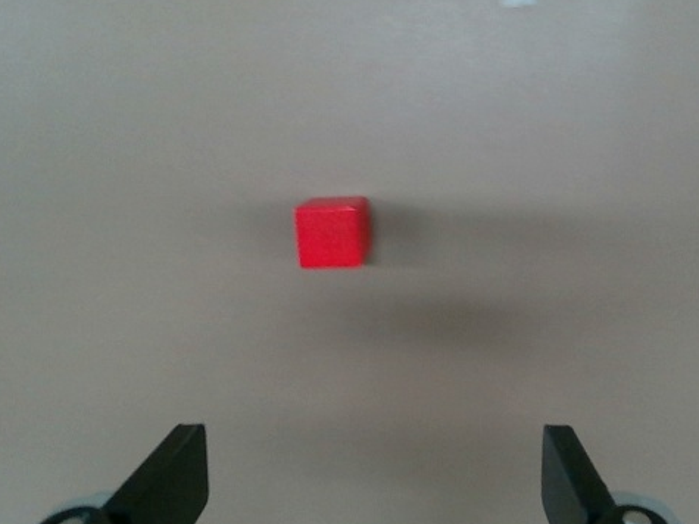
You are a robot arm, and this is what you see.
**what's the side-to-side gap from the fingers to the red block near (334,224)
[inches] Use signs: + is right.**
-2.0

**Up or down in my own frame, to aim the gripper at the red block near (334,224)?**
up

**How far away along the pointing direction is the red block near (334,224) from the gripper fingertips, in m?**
0.279

